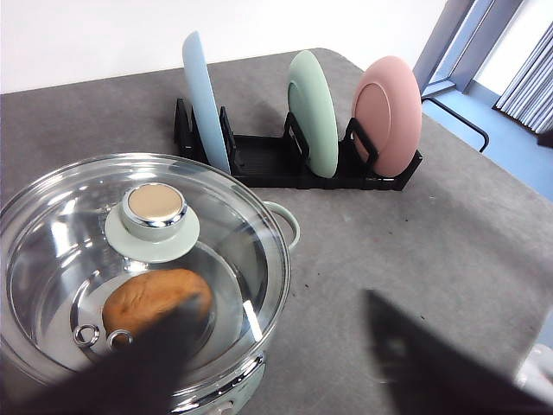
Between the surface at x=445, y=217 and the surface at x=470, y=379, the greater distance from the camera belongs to the surface at x=445, y=217.
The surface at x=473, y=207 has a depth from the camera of 766 mm.
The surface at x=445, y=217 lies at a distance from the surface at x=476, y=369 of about 638 mm.
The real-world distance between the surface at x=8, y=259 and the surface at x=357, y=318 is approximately 383 mm.
